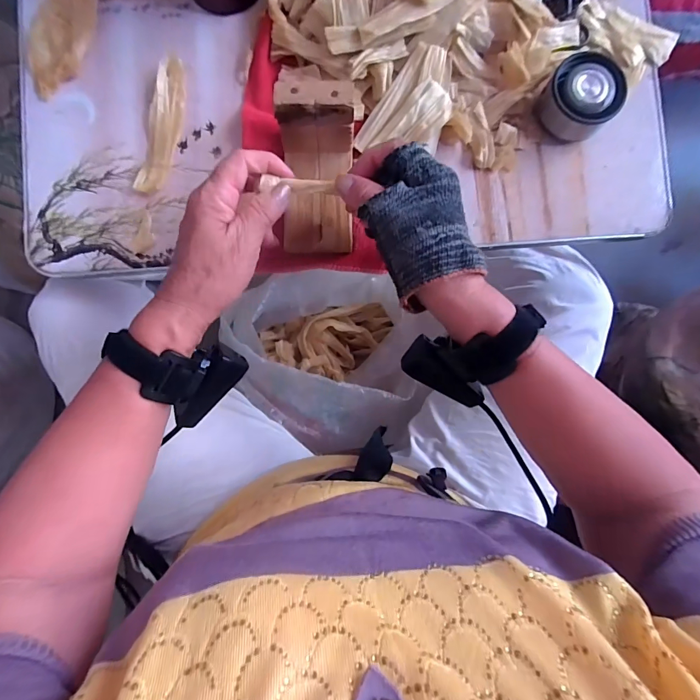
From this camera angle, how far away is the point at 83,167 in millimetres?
368

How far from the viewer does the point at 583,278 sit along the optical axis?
45.8cm

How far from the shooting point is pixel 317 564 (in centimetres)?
21.4

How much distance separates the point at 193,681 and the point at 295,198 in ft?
1.07

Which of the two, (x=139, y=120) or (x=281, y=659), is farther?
(x=139, y=120)

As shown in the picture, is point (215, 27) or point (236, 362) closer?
point (236, 362)

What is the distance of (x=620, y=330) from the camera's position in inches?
32.44

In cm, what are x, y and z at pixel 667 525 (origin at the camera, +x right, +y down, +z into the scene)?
(19.1, 10.5, 23.7)

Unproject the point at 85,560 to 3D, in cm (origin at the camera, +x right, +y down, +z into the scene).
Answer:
(-16.5, 13.2, 24.6)

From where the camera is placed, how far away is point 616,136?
14.55 inches

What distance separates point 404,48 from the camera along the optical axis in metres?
0.35

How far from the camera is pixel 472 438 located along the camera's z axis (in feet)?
1.42

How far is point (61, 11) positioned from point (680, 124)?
3.634 ft

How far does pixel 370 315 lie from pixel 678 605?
0.57 metres

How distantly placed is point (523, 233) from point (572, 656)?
0.32m

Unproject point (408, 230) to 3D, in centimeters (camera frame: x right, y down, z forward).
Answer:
(3.8, -7.7, 25.3)

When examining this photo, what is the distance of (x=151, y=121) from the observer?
362 mm

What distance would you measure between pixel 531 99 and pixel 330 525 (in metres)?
0.41

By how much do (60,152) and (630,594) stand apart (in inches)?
21.54

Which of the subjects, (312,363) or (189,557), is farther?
(312,363)

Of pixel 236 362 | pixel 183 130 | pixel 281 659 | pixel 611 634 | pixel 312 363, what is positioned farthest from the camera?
pixel 312 363

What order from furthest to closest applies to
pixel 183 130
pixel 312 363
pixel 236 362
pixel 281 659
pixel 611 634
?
1. pixel 312 363
2. pixel 183 130
3. pixel 236 362
4. pixel 611 634
5. pixel 281 659

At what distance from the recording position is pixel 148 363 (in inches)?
10.18
